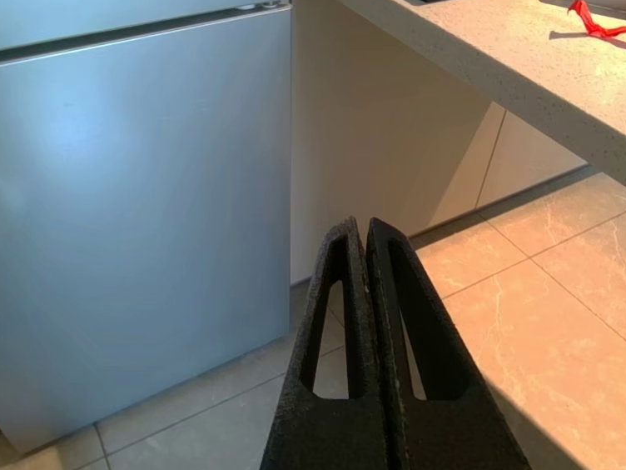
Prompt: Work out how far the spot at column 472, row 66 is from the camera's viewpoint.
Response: ~57.2cm

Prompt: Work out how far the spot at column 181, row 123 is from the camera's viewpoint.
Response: ~79.8cm

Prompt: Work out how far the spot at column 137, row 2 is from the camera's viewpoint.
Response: ~66.8cm

